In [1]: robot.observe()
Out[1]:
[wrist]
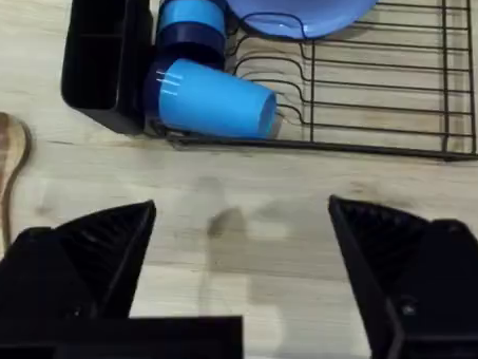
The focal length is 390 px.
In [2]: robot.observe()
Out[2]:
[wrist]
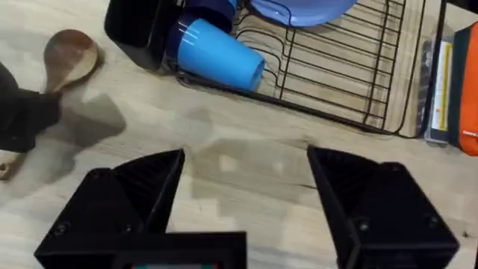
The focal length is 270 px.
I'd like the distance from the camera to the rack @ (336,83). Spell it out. Forty-eight centimetres
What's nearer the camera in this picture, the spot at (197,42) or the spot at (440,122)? The spot at (197,42)
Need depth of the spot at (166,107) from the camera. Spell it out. Forty-four centimetres
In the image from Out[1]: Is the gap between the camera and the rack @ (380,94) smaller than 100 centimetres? Yep
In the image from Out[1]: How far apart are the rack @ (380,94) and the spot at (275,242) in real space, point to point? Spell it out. Twenty-two centimetres
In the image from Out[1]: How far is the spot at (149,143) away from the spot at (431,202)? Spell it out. Thirty-four centimetres
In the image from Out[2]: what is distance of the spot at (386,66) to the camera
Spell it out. Fifty centimetres
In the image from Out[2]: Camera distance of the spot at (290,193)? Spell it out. Forty-five centimetres
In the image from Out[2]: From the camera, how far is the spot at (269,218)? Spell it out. Forty-four centimetres
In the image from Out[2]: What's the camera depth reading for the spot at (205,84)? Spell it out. Forty-four centimetres
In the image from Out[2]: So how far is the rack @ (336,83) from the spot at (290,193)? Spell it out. Twenty-one centimetres
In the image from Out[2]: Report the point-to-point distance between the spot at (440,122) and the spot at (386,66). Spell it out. Thirteen centimetres
